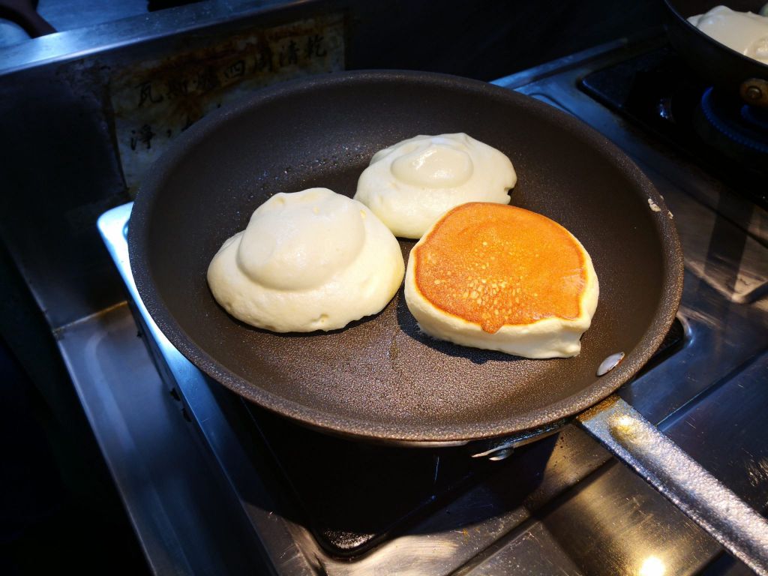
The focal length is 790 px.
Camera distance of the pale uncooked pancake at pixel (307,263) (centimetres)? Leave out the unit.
45.3
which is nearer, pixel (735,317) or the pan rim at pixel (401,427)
pan rim at pixel (401,427)
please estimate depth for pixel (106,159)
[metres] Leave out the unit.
0.555
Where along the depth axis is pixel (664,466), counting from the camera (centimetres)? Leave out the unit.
36.9
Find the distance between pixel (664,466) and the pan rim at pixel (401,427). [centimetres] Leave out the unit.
12.5
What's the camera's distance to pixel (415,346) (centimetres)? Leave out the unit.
46.7
